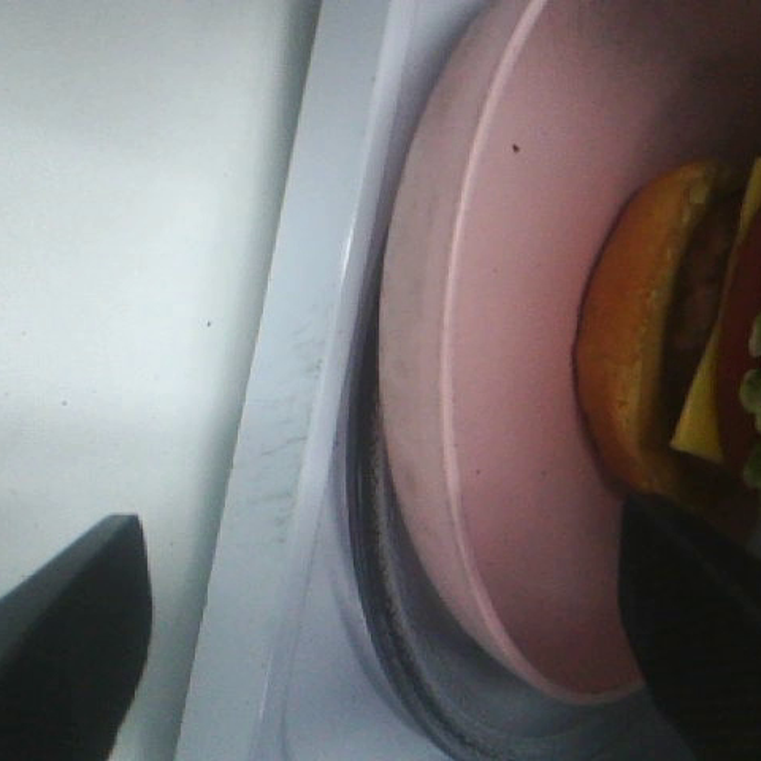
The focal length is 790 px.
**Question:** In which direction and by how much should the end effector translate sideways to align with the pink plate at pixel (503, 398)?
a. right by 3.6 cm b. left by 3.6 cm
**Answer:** a

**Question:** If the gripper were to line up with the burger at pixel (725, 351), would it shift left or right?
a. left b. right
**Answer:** b

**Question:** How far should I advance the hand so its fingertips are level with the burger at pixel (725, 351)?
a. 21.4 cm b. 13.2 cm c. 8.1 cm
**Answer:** c

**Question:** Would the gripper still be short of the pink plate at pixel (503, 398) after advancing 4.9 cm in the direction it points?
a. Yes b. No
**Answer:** a

